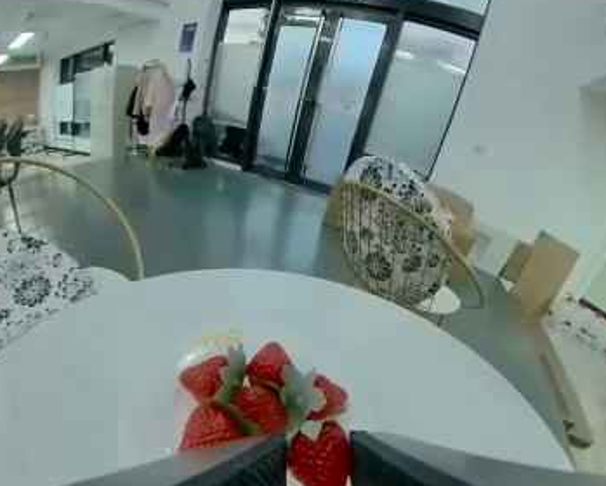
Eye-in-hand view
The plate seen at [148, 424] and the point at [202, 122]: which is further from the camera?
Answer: point at [202, 122]
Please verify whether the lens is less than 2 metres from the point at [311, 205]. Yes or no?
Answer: No.
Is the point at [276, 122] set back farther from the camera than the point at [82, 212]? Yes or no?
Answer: Yes.
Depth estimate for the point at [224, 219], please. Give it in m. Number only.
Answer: 2.47
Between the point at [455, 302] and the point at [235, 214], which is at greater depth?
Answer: point at [235, 214]
